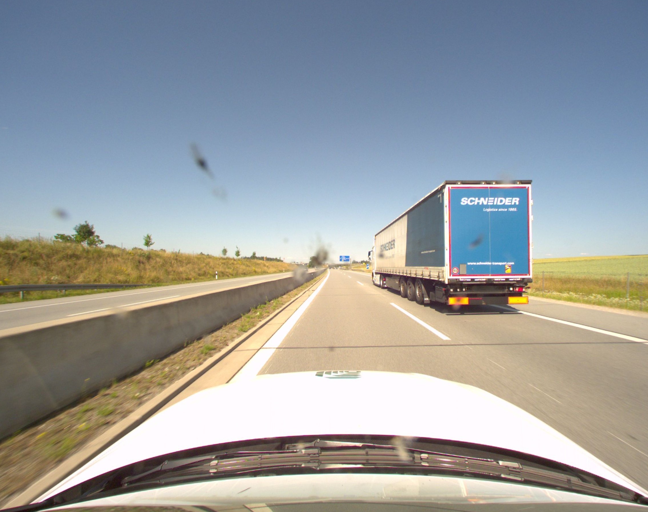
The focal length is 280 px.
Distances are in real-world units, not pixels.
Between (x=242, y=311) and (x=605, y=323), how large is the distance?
32.1ft

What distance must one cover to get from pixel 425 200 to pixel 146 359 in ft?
29.8

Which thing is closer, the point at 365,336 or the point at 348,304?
the point at 365,336

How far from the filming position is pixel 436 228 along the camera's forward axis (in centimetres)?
870

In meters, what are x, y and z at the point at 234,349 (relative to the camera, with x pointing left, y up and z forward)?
(1.74, -1.80, 5.47)

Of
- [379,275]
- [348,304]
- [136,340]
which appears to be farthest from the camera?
[379,275]

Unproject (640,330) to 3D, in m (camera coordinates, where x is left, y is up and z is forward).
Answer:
(-7.05, -1.62, 5.85)

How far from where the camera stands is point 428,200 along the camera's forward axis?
949 centimetres

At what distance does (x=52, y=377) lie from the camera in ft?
9.96

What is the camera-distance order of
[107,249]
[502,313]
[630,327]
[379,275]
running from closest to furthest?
[630,327] < [502,313] < [379,275] < [107,249]

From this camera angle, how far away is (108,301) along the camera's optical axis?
12879 millimetres

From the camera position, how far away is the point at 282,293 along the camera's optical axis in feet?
48.4

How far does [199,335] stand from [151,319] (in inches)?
51.5

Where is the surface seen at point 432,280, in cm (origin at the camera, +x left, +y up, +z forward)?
(-376, -83, 943)

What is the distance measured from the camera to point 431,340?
5.50m

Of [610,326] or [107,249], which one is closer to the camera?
[610,326]

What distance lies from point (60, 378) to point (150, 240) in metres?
47.6

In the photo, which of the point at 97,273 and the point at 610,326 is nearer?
the point at 610,326

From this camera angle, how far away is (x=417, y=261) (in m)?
10.8

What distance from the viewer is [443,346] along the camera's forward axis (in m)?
5.07

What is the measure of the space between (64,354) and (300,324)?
16.3 ft

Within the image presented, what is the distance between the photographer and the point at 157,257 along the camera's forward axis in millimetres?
35477

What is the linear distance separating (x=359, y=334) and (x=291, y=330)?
5.68 feet
